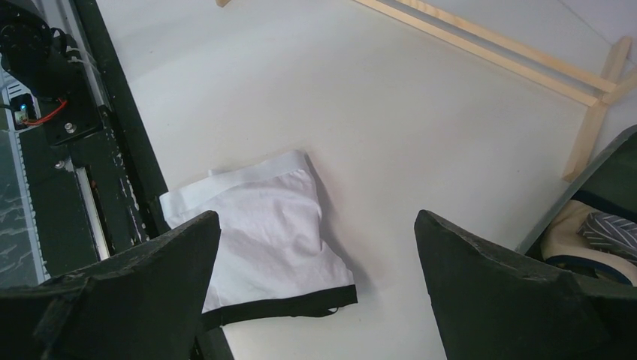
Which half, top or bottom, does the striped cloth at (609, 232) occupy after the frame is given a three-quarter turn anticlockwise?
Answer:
Bottom
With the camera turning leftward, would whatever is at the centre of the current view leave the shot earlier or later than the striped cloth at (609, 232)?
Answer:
Later
